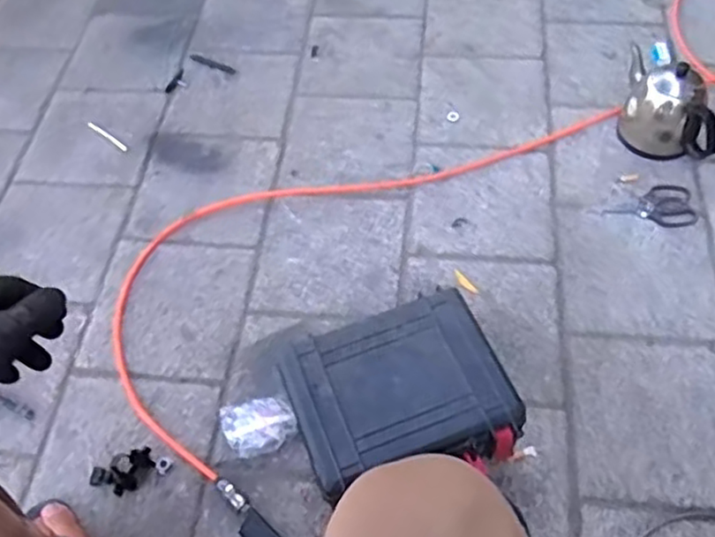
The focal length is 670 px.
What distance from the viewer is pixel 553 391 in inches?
38.52

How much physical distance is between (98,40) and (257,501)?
1045 millimetres

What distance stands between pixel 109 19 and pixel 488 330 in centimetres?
109.6

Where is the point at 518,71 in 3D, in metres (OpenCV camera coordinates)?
(0.321, -0.392, 1.342)

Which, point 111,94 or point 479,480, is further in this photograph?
point 111,94

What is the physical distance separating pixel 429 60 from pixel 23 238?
83.7 centimetres

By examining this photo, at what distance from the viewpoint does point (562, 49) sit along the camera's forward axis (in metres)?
1.366

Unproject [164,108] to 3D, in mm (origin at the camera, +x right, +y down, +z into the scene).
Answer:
(-380, -316, 1327)

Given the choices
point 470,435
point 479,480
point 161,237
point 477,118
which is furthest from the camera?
point 477,118

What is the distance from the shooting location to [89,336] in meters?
1.058

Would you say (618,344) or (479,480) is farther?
(618,344)

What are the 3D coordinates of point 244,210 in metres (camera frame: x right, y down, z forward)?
(-0.198, -0.101, 1.178)

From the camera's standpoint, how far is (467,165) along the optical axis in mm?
1213

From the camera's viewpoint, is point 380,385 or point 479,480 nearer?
point 479,480

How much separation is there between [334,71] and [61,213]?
1.945 ft

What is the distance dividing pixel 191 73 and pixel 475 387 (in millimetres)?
911

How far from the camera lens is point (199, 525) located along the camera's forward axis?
0.900 m

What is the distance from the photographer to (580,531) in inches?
34.50

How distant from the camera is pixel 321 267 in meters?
1.113

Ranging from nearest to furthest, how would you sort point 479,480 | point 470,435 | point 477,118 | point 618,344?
point 479,480, point 470,435, point 618,344, point 477,118

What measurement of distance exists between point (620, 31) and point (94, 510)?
1.287m

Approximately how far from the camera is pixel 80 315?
108.8 cm

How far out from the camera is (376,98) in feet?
4.316
